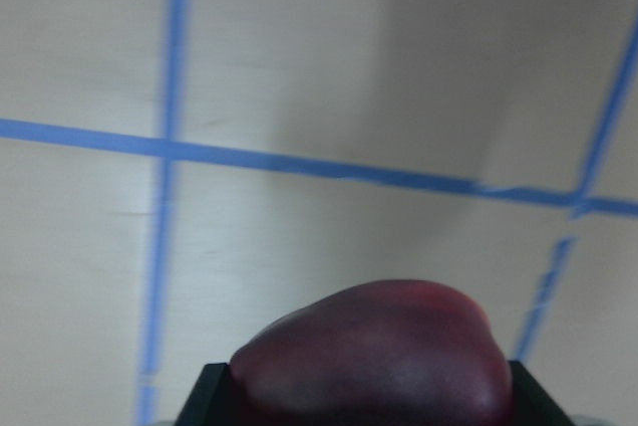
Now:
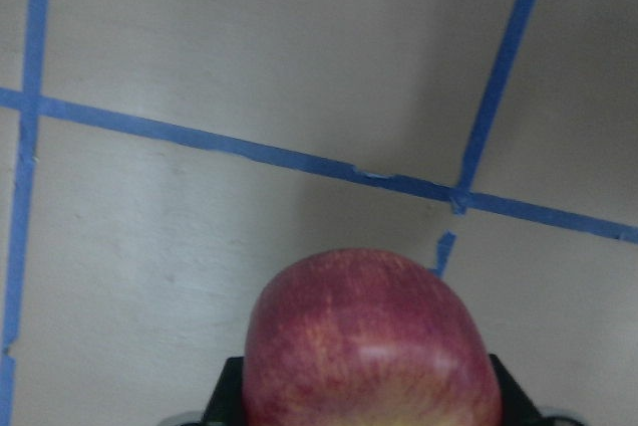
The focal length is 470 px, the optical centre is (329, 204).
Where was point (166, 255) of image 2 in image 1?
[296, 280]
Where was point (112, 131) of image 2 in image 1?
[247, 169]
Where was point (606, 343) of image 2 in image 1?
out of view
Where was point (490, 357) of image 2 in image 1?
on the gripper
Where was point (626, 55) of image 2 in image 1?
out of view
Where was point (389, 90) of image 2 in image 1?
[513, 109]
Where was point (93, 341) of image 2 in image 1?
hidden
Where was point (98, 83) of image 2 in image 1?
[234, 125]
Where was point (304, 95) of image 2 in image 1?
[431, 121]
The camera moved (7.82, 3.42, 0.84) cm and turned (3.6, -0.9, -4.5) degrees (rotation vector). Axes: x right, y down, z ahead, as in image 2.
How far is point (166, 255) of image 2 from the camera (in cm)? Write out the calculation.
Match in image 1: (296, 280)
Lens distortion: small
With the camera's turn undone = (296, 280) rotated by (-3.6, 0.9, 4.5) degrees = (296, 308)
Parallax in x = 296 - 166 = 130 px
Pixels from centre = 296 - 329 = -33 px
Depth = (focal length * move right - pixels from centre * move ahead) / parallax = (470 * 7.82 - (-33) * 0.84) / 130 = (3675.4 - (-27.72)) / 130 = 3703.12 / 130 = 28.5 cm
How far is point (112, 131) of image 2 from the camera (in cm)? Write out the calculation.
Match in image 1: (247, 169)
Lens distortion: small
With the camera's turn undone = (247, 169) rotated by (-3.6, 0.9, 4.5) degrees = (257, 193)
Parallax in x = 257 - 112 = 145 px
Pixels from centre = 257 - 329 = -72 px
Depth = (focal length * move right - pixels from centre * move ahead) / parallax = (470 * 7.82 - (-72) * 0.84) / 145 = (3675.4 - (-60.48)) / 145 = 3735.88 / 145 = 25.8 cm
